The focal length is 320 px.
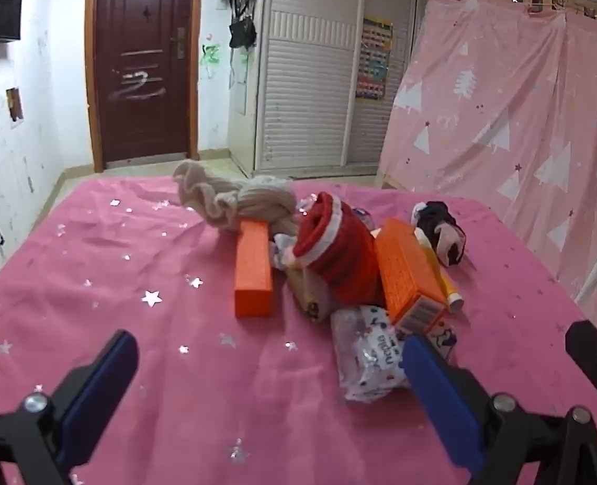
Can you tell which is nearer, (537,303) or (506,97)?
(537,303)

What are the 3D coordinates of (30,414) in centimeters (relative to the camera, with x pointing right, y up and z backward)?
(-6.4, -4.2, -4.9)

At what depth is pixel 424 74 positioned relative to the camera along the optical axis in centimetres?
162.3

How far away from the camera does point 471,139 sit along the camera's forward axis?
144.0 centimetres

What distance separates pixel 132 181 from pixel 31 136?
1.836m

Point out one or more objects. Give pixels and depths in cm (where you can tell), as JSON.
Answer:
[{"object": "beige sock", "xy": [233, 198], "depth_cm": 25.5}, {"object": "orange box", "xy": [253, 274], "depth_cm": 20.4}, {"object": "black-and-white sock", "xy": [440, 229], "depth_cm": 28.0}, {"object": "yellow tube", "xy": [450, 293]}, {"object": "pink star-print tablecloth", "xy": [139, 284], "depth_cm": 21.5}, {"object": "crumpled patterned wrapper", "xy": [369, 358], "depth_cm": 15.0}]

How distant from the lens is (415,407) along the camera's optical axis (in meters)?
0.156

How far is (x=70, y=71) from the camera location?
172.2cm

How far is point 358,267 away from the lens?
0.176m

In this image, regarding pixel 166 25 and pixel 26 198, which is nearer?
pixel 26 198

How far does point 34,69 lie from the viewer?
1.302 metres

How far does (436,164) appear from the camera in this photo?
164.8 centimetres

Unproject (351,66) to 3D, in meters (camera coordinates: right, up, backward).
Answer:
(0.418, 1.307, -2.134)

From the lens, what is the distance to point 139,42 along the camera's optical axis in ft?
6.262

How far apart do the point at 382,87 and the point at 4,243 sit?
2.769 metres

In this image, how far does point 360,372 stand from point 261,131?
2.163m

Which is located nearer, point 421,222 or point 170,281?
point 170,281

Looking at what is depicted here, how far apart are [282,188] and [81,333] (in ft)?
0.637
